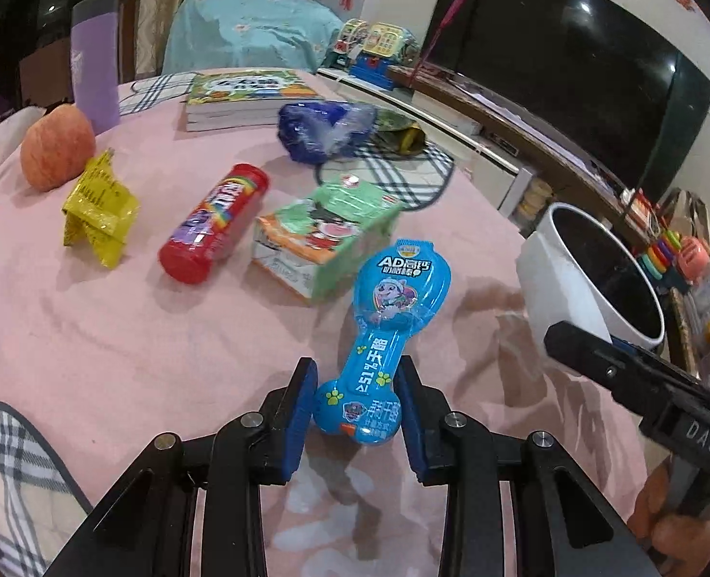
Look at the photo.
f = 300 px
Looking at this photo, is the point at [407, 192] or the point at [266, 411] farther from where the picture was taken? the point at [407, 192]
Please report the distance between the lens and the point at [176, 424]. Roughly is fine. 0.10 meters
Tell me the distance from the viewpoint to the point at [141, 326]. Roughly is fine. 0.12 meters
depth of the point at [358, 237]
Roughly is fine. 0.15 meters
How far into the scene is the point at [369, 492], counting from the camera? Roughly is fine. 0.10 meters
I'd like the distance from the camera to the point at [474, 190]. Roughly is fine. 0.28 meters
How much distance lies between the point at [358, 237] and the point at [407, 192], point to point? Roughly is fine. 0.12 meters
